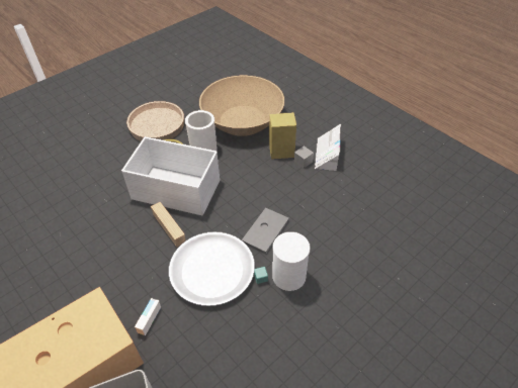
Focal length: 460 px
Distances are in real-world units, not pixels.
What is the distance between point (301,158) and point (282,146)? ~5 cm
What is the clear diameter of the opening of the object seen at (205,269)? ~14 cm
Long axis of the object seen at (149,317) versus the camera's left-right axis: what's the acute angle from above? ~70°
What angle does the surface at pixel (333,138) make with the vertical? ~44°
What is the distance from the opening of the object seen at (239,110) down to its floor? ~5 cm
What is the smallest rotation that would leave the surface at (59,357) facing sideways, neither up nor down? ~90°
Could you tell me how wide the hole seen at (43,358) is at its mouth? ~2 cm
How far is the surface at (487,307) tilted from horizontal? ~0°
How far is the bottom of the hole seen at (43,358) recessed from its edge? ~1 cm
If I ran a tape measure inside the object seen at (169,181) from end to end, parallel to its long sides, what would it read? ~14 cm
